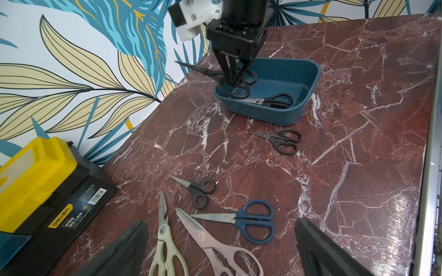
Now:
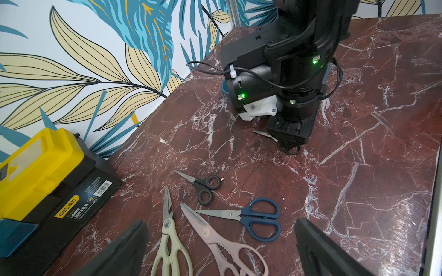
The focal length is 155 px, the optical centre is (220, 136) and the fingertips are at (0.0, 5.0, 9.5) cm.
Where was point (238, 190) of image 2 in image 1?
[232, 193]
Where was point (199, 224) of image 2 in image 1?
[194, 228]
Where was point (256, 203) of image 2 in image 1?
[250, 205]
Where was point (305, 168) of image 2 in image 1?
[298, 169]
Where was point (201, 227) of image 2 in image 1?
[197, 232]
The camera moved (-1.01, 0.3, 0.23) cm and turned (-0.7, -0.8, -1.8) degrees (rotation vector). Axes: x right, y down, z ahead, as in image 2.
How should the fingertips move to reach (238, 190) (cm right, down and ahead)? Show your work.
In image 1: (232, 193)
Lens distortion: small
Without the rotation = (232, 193) rotated by (0.7, 0.8, 1.8) degrees = (232, 191)
Disparity in x = 232 - 238 = -6 px, too small to triangulate
Estimated depth ≈ 32.4 cm
Right of the camera ≈ 3.6 cm
Down from the camera ≈ 10.5 cm
Offset = (right, down, depth) - fingertips = (3.6, 10.5, 32.4) - (0.0, 5.0, 9.5) = (3.6, 5.5, 22.9) cm
Between the fingers? no
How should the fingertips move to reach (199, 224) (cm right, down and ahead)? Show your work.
In image 1: (194, 228)
Lens distortion: small
Without the rotation = (194, 228) rotated by (0.7, 0.8, 1.8) degrees = (194, 224)
Disparity in x = 194 - 199 = -5 px, too small to triangulate
Estimated depth ≈ 30.4 cm
Right of the camera ≈ -4.2 cm
Down from the camera ≈ 16.1 cm
Offset = (right, down, depth) - fingertips = (-4.2, 16.1, 30.4) - (0.0, 5.0, 9.5) = (-4.2, 11.1, 20.9) cm
Between the fingers? no
